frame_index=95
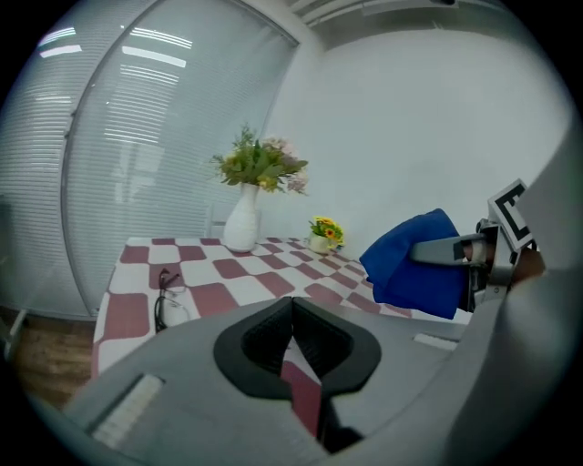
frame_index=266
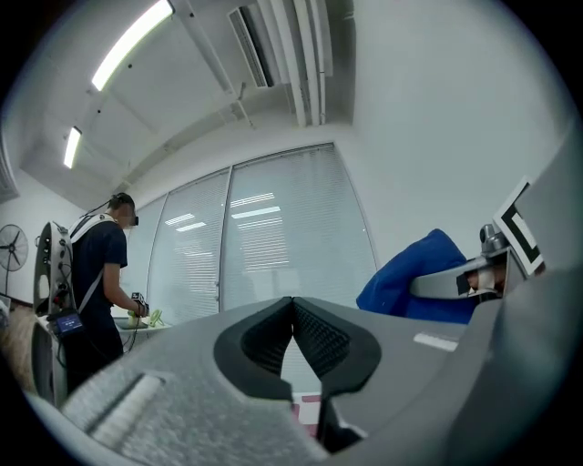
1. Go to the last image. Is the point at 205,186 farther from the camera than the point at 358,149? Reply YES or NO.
YES
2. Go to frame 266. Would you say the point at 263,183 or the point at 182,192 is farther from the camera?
the point at 182,192
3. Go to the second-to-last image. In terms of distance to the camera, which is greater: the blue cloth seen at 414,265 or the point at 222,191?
the point at 222,191
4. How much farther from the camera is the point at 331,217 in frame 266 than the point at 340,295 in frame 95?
64.8 cm
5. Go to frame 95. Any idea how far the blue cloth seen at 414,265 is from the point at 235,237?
39.8 cm
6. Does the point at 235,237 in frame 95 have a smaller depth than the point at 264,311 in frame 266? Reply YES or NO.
NO
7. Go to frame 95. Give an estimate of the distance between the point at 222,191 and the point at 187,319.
77.3 cm
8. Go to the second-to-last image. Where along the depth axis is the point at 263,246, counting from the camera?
49.6 cm
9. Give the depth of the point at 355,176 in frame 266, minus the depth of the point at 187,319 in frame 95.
88.2 cm
